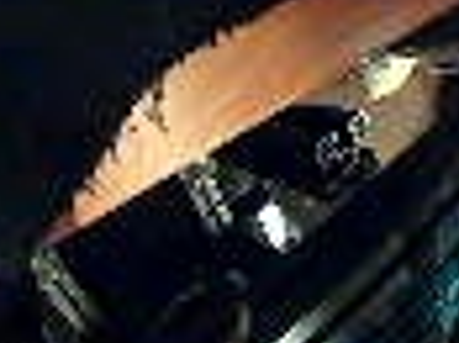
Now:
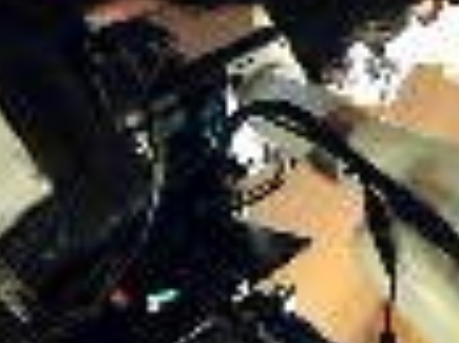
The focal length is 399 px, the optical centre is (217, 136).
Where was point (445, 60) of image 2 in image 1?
out of view
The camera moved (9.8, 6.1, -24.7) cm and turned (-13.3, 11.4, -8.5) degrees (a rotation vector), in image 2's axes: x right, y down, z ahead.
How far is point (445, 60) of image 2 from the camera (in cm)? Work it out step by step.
Match in image 1: out of view, so can't triangulate
Estimated depth ≈ 100.2 cm
